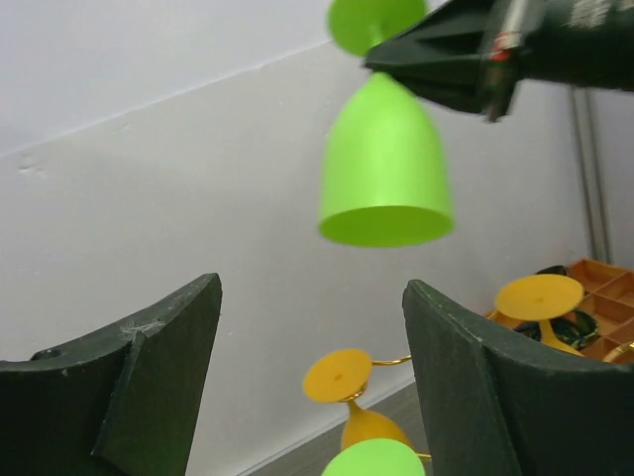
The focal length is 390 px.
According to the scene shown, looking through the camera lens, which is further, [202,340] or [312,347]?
[312,347]

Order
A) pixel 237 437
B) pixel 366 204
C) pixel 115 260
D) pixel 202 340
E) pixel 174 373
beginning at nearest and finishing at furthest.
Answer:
pixel 174 373, pixel 202 340, pixel 366 204, pixel 115 260, pixel 237 437

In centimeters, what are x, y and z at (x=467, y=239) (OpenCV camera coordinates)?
(26.7, 0.0, 69.2)

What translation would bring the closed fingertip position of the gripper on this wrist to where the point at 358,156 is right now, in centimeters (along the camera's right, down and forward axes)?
(2.5, -6.4, 7.1)

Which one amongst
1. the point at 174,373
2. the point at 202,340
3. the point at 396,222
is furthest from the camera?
the point at 396,222

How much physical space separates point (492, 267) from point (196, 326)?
70.4 cm

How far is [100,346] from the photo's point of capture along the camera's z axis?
0.079 meters

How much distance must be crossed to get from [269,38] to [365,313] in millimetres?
452

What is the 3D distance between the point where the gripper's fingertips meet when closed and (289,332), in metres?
0.506

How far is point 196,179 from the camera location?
0.547m

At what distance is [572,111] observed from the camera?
0.685 metres

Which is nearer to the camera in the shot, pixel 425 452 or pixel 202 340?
pixel 202 340

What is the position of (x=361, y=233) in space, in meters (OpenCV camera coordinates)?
(0.027, -0.004, 0.244)

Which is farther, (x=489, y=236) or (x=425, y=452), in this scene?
(x=489, y=236)

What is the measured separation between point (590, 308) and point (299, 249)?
0.515 meters

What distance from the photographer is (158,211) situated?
54.2cm

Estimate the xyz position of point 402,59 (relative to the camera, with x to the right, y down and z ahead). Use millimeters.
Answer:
(56, -117, 251)

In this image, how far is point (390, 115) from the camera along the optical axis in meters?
0.227

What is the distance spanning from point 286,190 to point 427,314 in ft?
1.587

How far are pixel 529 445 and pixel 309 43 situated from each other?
0.580 meters

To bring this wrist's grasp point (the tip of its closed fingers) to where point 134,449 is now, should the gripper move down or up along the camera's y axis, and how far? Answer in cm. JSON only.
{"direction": "down", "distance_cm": 2.7}

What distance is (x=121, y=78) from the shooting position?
496mm

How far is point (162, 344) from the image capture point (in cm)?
9.4

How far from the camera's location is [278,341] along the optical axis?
0.633m

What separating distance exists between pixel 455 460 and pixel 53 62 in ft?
1.929

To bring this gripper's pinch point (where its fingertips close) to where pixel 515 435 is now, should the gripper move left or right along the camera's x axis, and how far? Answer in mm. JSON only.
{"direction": "right", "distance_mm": 37}

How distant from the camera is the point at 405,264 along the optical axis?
668 millimetres
